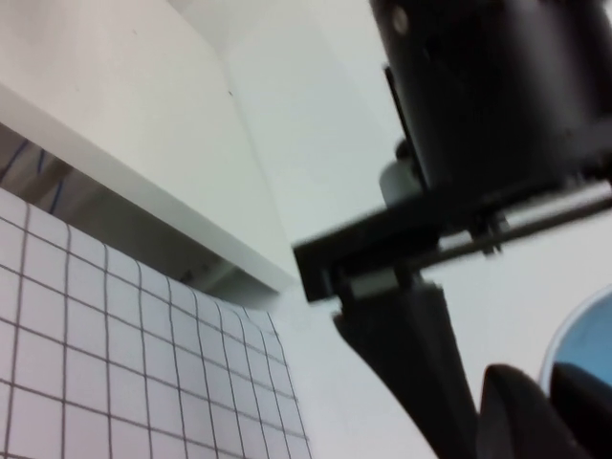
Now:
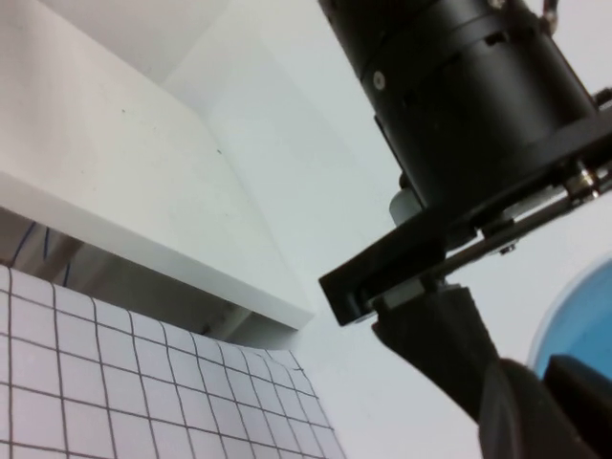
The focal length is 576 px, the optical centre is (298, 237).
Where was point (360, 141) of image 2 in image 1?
[380, 109]
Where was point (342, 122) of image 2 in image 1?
[365, 87]
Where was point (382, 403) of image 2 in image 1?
[352, 383]
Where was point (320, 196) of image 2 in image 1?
[328, 160]
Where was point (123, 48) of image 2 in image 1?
out of view
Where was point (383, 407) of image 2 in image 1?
[352, 388]
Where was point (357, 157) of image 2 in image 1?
[373, 126]
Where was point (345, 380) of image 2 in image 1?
[319, 353]
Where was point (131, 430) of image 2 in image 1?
[85, 371]
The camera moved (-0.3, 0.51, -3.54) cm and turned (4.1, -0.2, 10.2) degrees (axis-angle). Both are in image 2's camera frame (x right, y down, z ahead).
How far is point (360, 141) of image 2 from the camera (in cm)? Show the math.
In image 1: (380, 109)
Lens distortion: small
Corrected for the turn = (380, 109) rotated by (-4.1, 0.2, -10.2) degrees = (361, 139)
Parallax in y = 139 - 141 = -2 px, too small to triangulate
Depth by eye: about 85.9 cm
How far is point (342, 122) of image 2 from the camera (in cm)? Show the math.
In image 1: (365, 87)
Lens distortion: small
Corrected for the turn = (365, 87) rotated by (-4.1, 0.2, -10.2) degrees = (342, 121)
Parallax in y = 121 - 122 = -1 px, too small to triangulate
Depth by eye: about 89.9 cm
